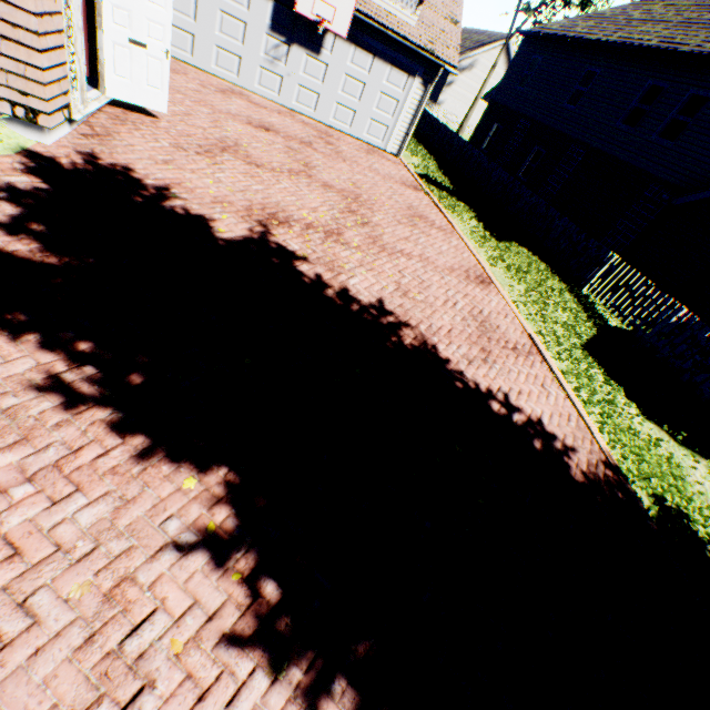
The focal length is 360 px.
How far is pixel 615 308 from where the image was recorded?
1069 centimetres

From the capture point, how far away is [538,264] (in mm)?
11602

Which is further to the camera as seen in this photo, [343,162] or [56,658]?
[343,162]

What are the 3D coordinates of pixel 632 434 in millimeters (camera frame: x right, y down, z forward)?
(5678, 1621, 7254)

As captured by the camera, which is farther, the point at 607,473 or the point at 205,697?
the point at 607,473

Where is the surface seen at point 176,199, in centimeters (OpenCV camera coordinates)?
(-305, -267, 607)

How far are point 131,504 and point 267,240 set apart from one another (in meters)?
4.71

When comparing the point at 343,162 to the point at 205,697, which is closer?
the point at 205,697

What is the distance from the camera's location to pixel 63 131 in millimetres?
5949

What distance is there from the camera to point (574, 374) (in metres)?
7.84

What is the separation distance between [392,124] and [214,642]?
1666 centimetres

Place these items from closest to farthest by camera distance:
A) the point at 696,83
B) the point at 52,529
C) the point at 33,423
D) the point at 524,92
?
the point at 52,529
the point at 33,423
the point at 696,83
the point at 524,92

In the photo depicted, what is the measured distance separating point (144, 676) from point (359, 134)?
16540 mm

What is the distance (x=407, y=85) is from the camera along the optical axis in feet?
44.6

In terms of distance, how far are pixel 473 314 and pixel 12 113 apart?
8401 mm

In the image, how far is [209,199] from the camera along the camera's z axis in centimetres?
650

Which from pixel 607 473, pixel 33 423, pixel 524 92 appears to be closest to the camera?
pixel 33 423

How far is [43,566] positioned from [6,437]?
3.73 feet

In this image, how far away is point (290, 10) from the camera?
1166 cm

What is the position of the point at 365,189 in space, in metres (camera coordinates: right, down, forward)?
(0.31, -4.88, 10.45)

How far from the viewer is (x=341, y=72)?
42.7 feet

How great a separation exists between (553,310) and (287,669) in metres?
9.92

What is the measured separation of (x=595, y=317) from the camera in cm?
1045
